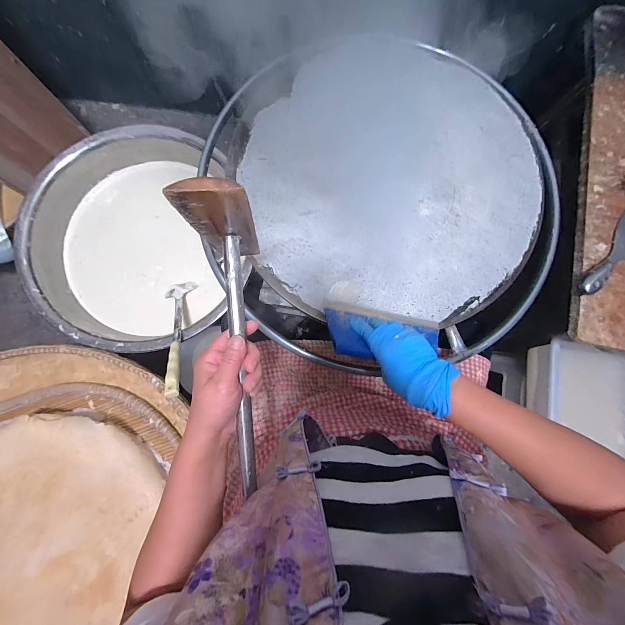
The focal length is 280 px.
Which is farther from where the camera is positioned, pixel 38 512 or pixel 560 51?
pixel 560 51

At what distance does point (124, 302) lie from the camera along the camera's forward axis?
2.350 feet

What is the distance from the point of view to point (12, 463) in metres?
0.54

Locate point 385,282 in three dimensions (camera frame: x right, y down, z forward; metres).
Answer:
(0.127, -0.052, 0.491)

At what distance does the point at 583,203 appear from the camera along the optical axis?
0.56 meters

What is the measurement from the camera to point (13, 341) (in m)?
0.99

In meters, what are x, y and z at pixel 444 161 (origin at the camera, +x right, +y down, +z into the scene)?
(0.249, -0.284, 0.526)

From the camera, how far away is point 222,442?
30.5 centimetres

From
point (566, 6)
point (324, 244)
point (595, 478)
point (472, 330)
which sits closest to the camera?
point (595, 478)

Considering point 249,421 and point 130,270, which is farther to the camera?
point 130,270

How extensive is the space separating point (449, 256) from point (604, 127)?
45.8 centimetres

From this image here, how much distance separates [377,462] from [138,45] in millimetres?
1532

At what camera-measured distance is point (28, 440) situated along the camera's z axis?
540 mm

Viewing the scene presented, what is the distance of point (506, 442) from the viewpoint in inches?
12.01

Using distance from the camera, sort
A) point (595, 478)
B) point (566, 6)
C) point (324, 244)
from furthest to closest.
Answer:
1. point (566, 6)
2. point (324, 244)
3. point (595, 478)

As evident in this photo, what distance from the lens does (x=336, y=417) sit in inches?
18.32

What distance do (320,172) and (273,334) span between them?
0.31 meters

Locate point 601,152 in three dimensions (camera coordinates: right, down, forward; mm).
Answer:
(584, -324, 565)

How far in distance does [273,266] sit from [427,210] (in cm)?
30.0

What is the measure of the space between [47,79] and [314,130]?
3.786ft

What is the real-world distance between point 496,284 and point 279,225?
402mm

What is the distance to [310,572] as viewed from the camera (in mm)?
192

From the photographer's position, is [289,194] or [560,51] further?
[560,51]
